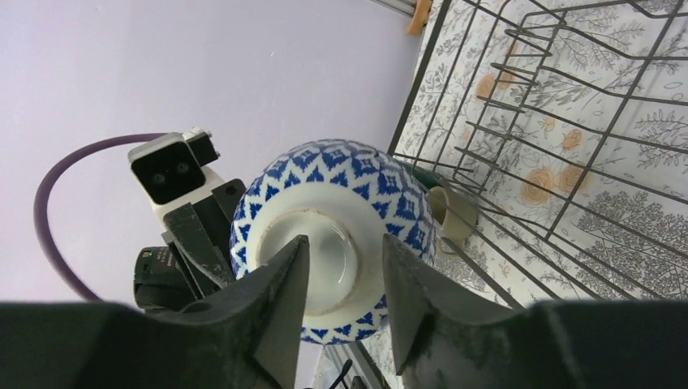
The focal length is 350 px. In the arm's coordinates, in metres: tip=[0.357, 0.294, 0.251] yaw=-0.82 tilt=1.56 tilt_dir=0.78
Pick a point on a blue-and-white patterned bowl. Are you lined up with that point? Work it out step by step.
Blue-and-white patterned bowl: pixel (335, 194)
Spot straight below the gripper: (345, 241)
Gap right in the image: about 0.009 m (as if seen from straight overhead; perspective puts the point's pixel left of the landing spot)
Gap up in the image: about 0.017 m
Image right, in the arm's axes = (cos(yaw), sin(yaw)) = (cos(-0.82), sin(-0.82)) = (0.682, -0.731)
Image up, in the arm's axes = (-sin(yaw), cos(yaw)) = (0.731, 0.682)
Move = gap right * image right + gap up * image up = 0.009 * (0.682, -0.731) + 0.017 * (0.731, 0.682) = (0.019, 0.005) m
Target = tip + move = (0.357, 0.294) + (0.019, 0.005) = (0.376, 0.299) m
Distance to move = sqrt(0.019^2 + 0.005^2) = 0.01965 m
Lined up (within 0.02 m)? 0.01965 < 0.02, so yes
